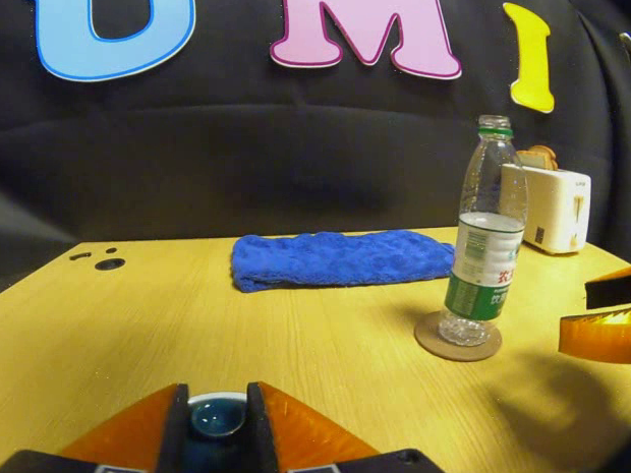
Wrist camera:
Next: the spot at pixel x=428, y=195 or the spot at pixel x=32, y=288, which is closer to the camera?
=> the spot at pixel x=32, y=288
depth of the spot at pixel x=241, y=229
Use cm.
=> 58.2 centimeters
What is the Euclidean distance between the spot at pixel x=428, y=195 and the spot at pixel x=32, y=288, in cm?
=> 72.7 centimeters
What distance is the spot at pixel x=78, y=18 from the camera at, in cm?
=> 30.8 centimeters
